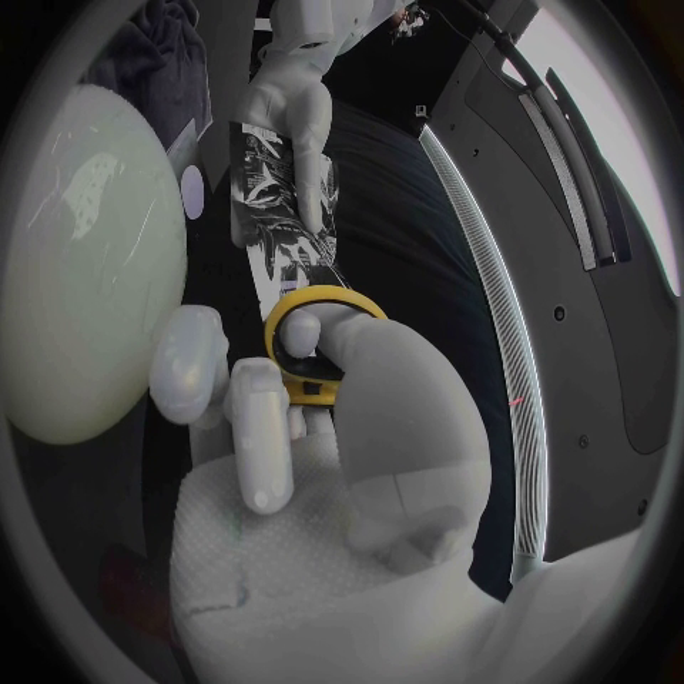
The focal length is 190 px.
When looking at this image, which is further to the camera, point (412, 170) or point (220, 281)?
point (412, 170)

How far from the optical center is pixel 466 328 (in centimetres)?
105.6

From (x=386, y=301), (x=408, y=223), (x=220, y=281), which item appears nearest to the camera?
(x=220, y=281)

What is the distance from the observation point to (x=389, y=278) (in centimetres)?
92.2

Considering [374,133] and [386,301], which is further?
[374,133]

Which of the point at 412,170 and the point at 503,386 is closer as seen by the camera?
the point at 503,386

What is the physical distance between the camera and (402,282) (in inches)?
37.34

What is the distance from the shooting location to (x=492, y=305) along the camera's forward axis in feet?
3.965

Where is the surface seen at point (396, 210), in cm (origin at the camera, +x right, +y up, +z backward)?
(40.1, 70.7, -115.7)

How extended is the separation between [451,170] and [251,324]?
2.268 metres

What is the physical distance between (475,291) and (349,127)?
1651 mm

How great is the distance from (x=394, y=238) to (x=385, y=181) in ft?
1.732

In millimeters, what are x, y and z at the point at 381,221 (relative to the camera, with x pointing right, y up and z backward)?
(261, 569, -1051)

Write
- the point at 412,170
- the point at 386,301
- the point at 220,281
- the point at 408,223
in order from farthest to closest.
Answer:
the point at 412,170 > the point at 408,223 > the point at 386,301 > the point at 220,281

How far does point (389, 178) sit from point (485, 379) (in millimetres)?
1351

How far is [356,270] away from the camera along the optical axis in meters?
0.858

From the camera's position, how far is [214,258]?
24.27 inches

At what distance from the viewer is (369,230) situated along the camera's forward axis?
98.4cm

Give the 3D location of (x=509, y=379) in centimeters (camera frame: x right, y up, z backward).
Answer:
(121.3, -21.9, -103.2)

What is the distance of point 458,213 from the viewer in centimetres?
151.6

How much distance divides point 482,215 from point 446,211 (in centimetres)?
33.5

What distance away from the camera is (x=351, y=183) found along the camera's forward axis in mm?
1085

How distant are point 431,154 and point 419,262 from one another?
1783 mm
